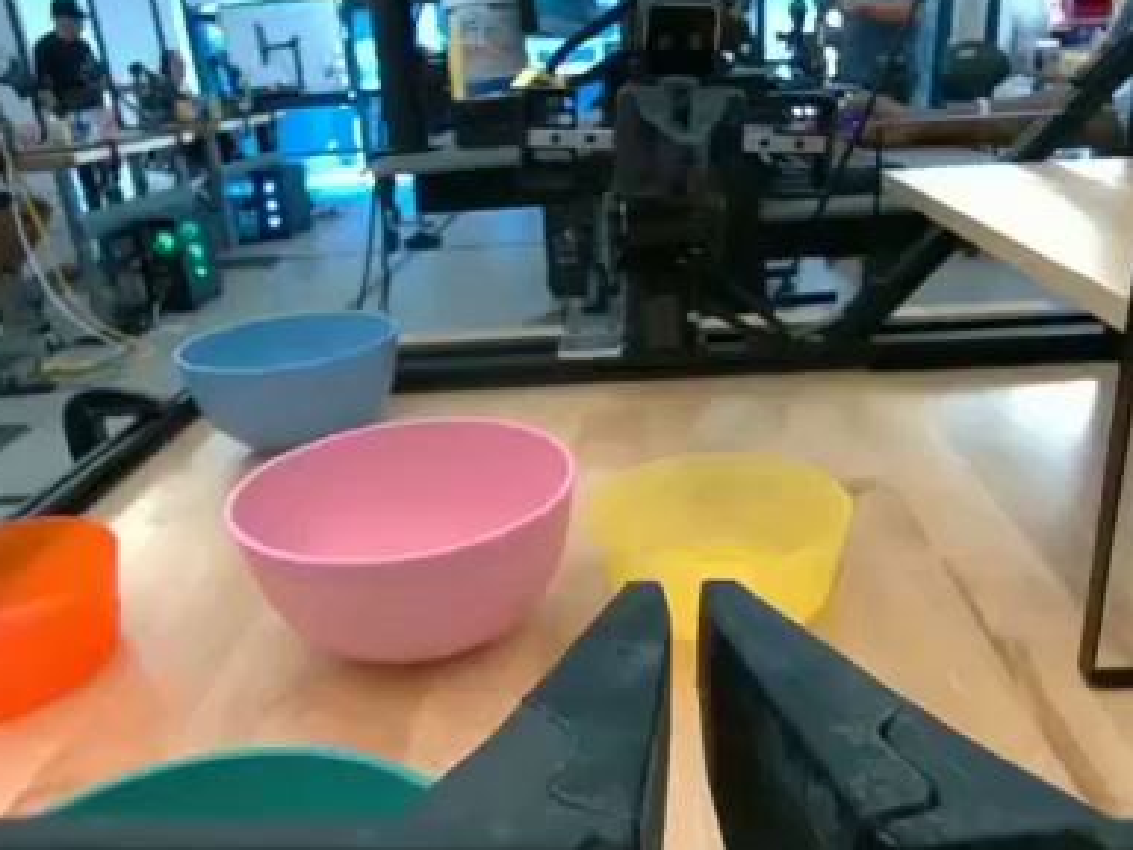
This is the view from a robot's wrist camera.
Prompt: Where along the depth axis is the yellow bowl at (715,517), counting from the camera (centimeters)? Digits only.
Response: 48.1

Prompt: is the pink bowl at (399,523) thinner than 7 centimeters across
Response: no

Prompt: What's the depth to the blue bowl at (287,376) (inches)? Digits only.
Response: 23.6

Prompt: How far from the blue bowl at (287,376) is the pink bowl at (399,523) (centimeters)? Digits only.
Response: 18.1

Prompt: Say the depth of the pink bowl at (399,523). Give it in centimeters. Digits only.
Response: 47.2

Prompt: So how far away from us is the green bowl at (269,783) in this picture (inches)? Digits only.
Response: 9.8

